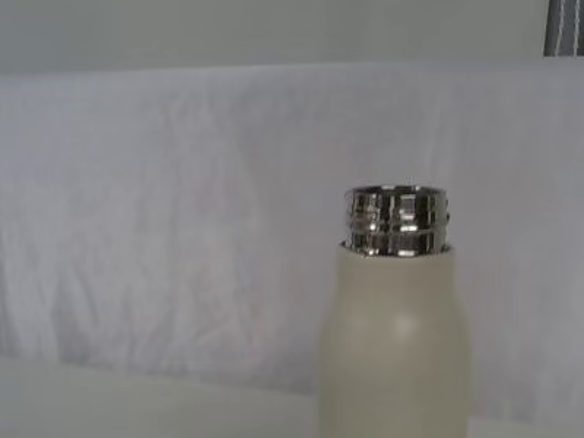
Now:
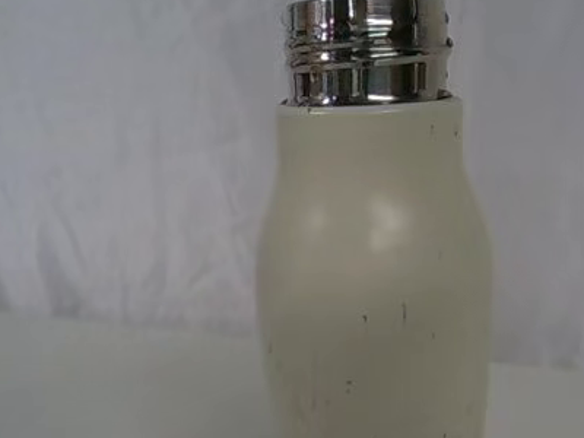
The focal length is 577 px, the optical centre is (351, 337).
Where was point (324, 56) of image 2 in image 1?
[373, 226]
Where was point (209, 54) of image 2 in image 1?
[227, 148]
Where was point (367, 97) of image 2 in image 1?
[398, 252]
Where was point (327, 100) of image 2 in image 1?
[373, 251]
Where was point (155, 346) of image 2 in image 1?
[167, 394]
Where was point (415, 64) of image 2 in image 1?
[428, 234]
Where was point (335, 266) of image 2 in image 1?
[375, 353]
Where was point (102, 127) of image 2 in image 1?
[126, 201]
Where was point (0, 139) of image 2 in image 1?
[29, 205]
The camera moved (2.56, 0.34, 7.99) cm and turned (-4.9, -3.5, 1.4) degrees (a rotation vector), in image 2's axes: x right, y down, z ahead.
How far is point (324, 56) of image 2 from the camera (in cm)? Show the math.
Same point in image 1: (373, 226)
Lens distortion: small
With the camera's turn undone = (373, 226) rotated by (4.9, 3.5, -1.4) degrees = (406, 172)
Parallax in y = 172 − 56 = 116 px
Pixels from centre = 172 − 337 = -165 px
Depth = (focal length × move down − pixels from centre × move ahead) ÷ parallax = (577 × 0.34 − (-165) × 7.99) ÷ 116 = (196.18 − (-1318.35)) ÷ 116 = 1514.53 ÷ 116 = 13.1 cm
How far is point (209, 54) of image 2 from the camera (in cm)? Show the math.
Same point in image 1: (227, 148)
Lens distortion: small
With the camera's turn undone = (227, 148) rotated by (4.9, 3.5, -1.4) degrees = (255, 97)
Parallax in x = 255 − 209 = 46 px
Pixels from centre = 255 − 351 = -96 px
Depth = (focal length × move right − pixels from centre × move ahead) ÷ parallax = (577 × 2.56 − (-96) × 7.99) ÷ 46 = (1477.12 − (-767.04)) ÷ 46 = 2244.16 ÷ 46 = 48.8 cm
